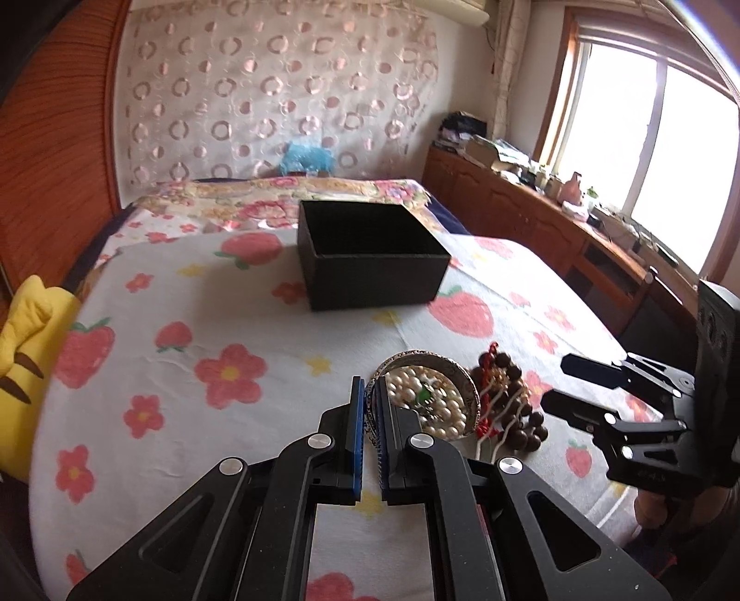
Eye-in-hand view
camera depth of the blue plush at (308, 157): 177.0 centimetres
extra camera distance pixel (501, 182) compared to pixel (381, 328): 121.0 centimetres
estimated 3D distance, the blue plush at (308, 157) to pixel (501, 182): 131.2 centimetres
pixel (163, 124) distance from lens: 121.0 centimetres
measured distance pixel (280, 290) to pixel (588, 261): 137.7 centimetres
pixel (588, 261) vs pixel (447, 261) nearer camera: Pixel (447, 261)
viewer distance to pixel (303, 175): 170.7 centimetres
viewer distance to pixel (280, 290): 26.2 centimetres
